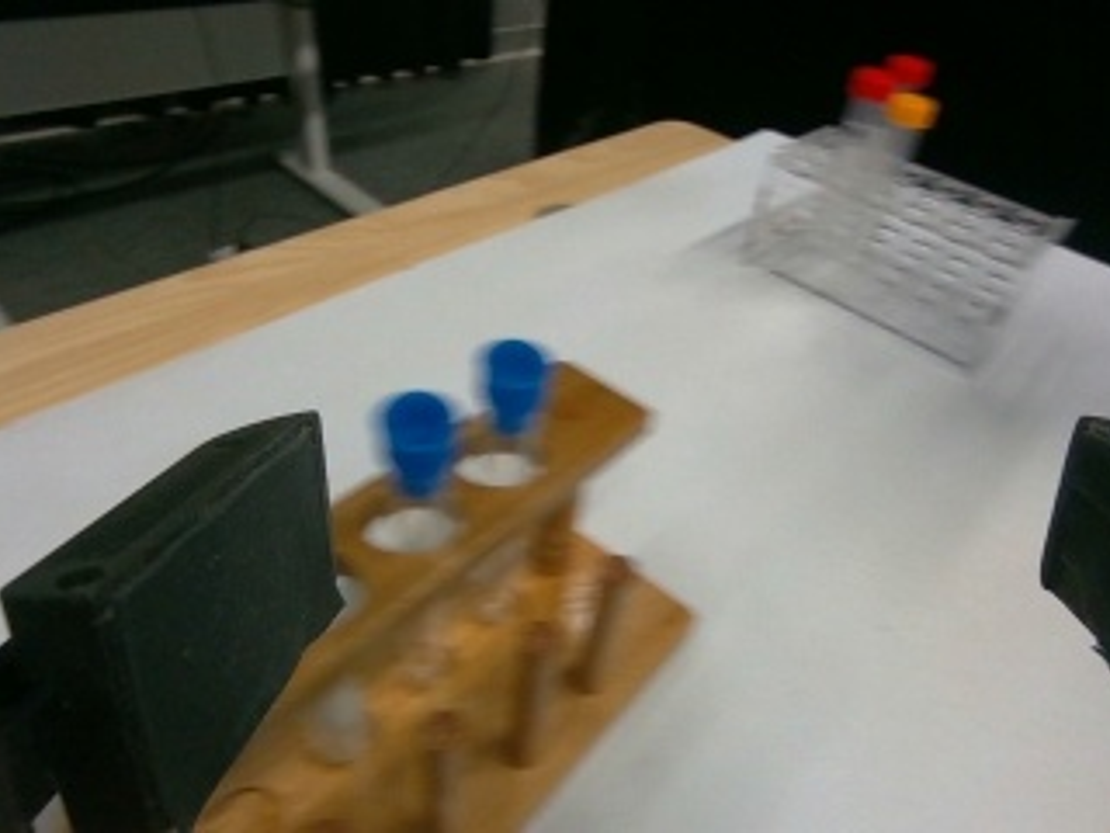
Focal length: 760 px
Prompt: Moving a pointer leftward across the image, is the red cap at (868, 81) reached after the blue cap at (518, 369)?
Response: No.

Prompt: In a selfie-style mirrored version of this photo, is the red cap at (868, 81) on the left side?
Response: Yes.

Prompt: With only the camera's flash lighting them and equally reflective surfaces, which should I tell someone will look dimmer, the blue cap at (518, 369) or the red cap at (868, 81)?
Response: The red cap.

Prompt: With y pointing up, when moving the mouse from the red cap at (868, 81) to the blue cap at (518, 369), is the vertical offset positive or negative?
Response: Negative.

